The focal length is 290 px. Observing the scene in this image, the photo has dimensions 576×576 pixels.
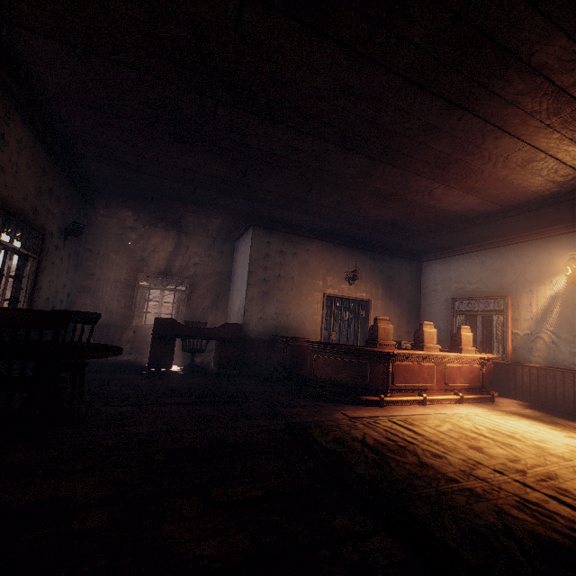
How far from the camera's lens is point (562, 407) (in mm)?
5934

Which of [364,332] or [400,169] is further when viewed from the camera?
[364,332]

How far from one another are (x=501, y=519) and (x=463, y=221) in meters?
6.08

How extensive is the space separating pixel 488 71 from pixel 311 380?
16.6 ft

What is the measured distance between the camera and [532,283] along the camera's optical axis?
22.1 feet

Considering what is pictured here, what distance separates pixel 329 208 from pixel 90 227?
20.2ft

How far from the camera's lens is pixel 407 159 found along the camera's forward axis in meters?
4.44

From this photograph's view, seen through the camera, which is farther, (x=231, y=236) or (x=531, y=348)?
(x=231, y=236)

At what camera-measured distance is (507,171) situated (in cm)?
452

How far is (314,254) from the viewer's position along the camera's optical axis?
8156 millimetres

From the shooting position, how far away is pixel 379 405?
16.5 feet

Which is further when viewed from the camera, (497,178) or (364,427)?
(497,178)

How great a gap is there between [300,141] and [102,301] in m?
6.72

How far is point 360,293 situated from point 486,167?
475cm

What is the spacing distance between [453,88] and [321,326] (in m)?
5.91

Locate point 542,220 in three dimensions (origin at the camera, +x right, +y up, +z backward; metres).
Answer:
(5.43, 1.45, -6.15)

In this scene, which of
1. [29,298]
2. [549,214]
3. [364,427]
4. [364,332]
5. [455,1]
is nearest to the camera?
[455,1]

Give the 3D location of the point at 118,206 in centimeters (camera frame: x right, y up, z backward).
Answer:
(-442, 212, -750)

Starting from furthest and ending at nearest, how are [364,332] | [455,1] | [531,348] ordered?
[364,332]
[531,348]
[455,1]

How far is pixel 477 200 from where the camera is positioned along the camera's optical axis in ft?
18.1

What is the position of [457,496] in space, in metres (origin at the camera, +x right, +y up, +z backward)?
(1.35, -1.66, -2.29)

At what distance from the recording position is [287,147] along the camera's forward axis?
14.4 feet

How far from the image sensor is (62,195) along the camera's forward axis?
5.43 metres
